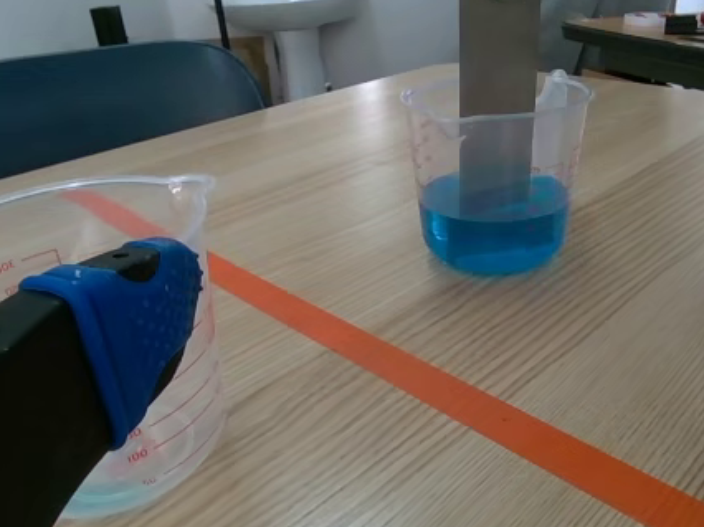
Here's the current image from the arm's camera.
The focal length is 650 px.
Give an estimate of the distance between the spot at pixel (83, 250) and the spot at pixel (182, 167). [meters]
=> about 0.318 m
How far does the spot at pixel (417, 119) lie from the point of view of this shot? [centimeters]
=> about 31.6 cm
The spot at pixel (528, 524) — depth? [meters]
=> about 0.191 m
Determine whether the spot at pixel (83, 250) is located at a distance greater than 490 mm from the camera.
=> no
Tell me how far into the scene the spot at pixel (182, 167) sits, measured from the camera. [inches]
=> about 21.4 in
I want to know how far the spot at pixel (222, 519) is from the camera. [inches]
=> about 8.1 in
